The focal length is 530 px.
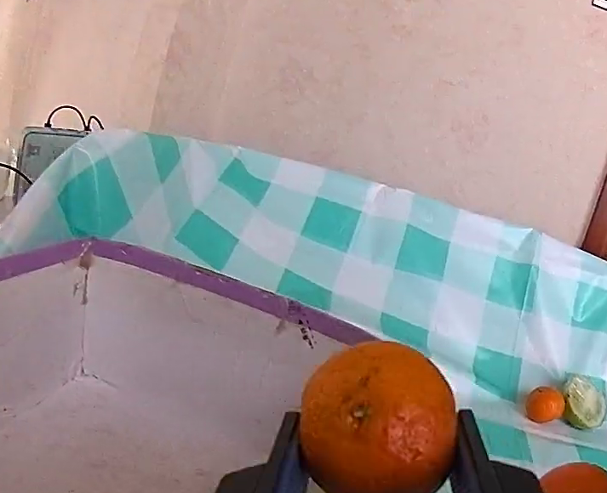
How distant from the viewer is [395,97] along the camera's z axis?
977 millimetres

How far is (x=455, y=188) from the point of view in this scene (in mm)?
970

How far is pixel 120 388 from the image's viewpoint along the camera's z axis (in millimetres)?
390

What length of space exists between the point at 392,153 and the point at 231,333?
719 mm

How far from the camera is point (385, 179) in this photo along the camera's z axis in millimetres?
1012

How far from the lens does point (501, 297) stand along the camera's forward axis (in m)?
0.582

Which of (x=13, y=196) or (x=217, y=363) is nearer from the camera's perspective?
(x=217, y=363)

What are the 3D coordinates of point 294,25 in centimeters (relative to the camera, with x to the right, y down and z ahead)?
(-3.0, -45.3, 101.3)

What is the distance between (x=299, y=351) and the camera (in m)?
0.343

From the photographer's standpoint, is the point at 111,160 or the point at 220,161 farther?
the point at 220,161

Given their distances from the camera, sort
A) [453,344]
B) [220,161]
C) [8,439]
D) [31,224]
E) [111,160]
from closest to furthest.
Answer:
[8,439] → [31,224] → [111,160] → [453,344] → [220,161]

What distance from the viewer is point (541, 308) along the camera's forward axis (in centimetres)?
57.1

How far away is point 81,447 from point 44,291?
0.358 feet

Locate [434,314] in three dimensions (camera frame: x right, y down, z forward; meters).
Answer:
(0.147, 0.075, 0.574)

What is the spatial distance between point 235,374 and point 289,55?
0.823 m

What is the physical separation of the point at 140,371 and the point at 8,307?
0.119 m

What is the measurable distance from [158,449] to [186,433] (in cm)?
2.9

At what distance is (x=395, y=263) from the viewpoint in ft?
1.954

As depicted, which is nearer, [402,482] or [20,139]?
[402,482]

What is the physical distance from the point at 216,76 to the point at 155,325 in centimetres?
78.4

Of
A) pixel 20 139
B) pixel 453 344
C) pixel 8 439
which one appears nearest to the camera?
pixel 8 439

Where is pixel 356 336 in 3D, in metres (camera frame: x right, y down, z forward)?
(0.033, 0.056, 0.323)

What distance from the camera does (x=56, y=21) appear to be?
0.911 meters
